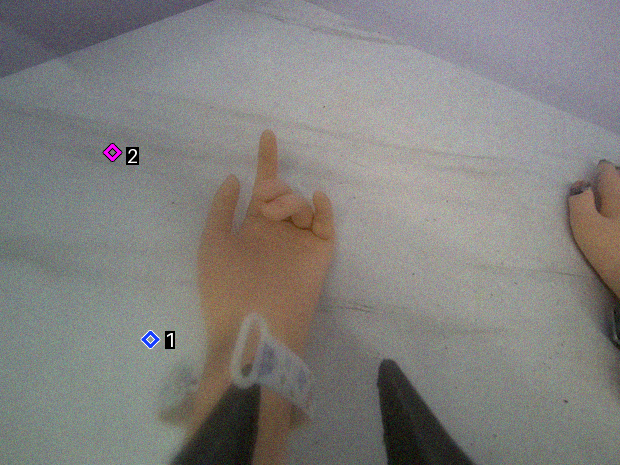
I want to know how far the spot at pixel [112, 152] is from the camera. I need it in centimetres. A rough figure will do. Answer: 25 cm
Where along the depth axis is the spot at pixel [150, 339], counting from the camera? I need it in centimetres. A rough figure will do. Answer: 17 cm
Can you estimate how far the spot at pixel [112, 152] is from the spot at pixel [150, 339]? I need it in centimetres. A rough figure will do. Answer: 18 cm
